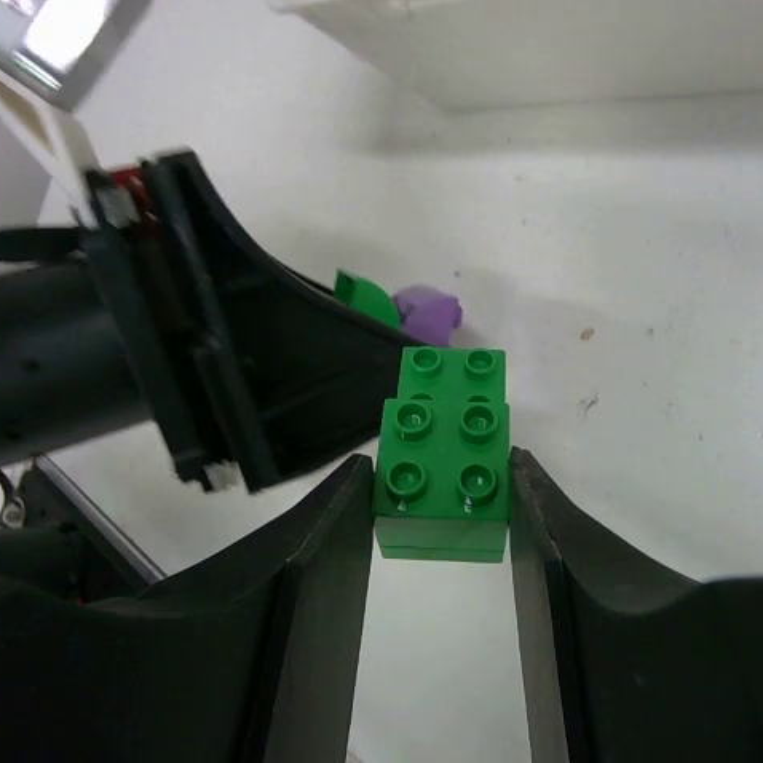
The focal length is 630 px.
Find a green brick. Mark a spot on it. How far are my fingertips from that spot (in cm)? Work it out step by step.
Where the fingertips would meet: pixel (442, 466), depth ~ 14.9 cm
Green brick: pixel (442, 460), depth ~ 14.8 cm
Forward = object depth - fingertip depth = 14.8 - 14.9 = -0.1 cm
Right of the fingertips ~ 0.0 cm
Down from the fingertips ~ -0.1 cm
Total distance = sqrt(forward**2 + right**2 + down**2) = sqrt((-0.1)**2 + 0.0**2 + (-0.1)**2) = 0.1 cm
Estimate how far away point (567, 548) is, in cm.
8.7
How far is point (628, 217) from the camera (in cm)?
24.1
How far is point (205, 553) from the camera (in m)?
0.353
